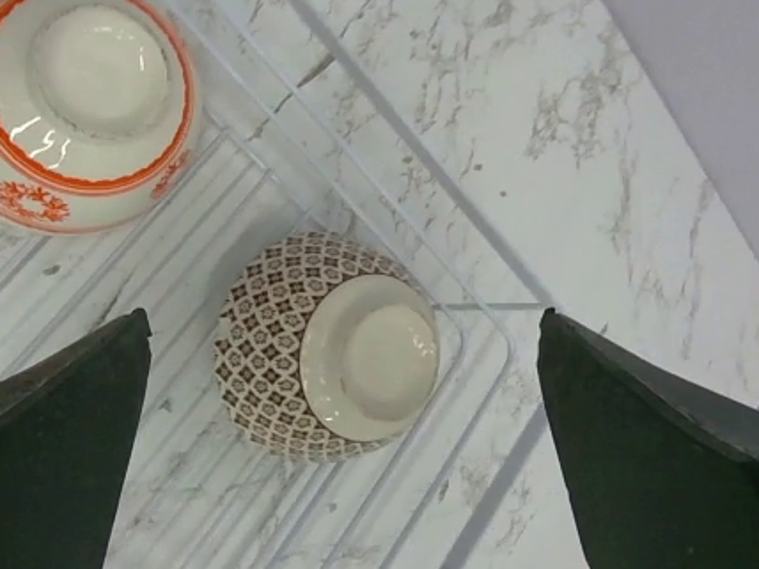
**Give the horizontal offset in the image from the fingertips to the red-rimmed white bowl at x=55, y=98. Use cm. A rough figure will do.**
left 10

**Depth of the brown patterned bowl at x=327, y=342 from the viewer (cm)? A rough figure will do. Leave out the unit.**
29

